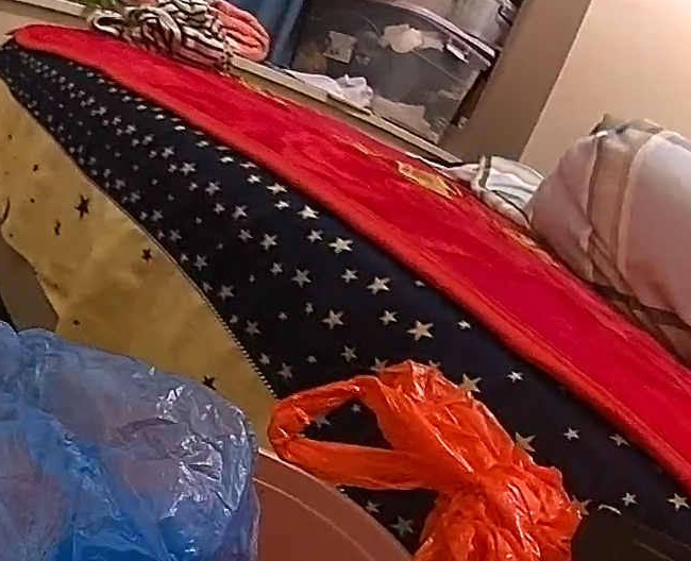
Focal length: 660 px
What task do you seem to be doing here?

It isn't clear from this one view, but it may involve handling the plastic bags beside the bed.

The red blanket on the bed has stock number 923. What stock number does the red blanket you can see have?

Stock number 923

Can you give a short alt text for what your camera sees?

A tilted view of a bed with red and star-patterned covers, with blue and orange plastic bags in the foreground.

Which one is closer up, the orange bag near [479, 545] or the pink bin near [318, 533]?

orange bag

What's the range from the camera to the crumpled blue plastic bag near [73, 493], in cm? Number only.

11.5

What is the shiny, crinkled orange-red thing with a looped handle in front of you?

It is a thin plastic carrier bag.

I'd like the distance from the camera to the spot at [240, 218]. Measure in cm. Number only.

43.8

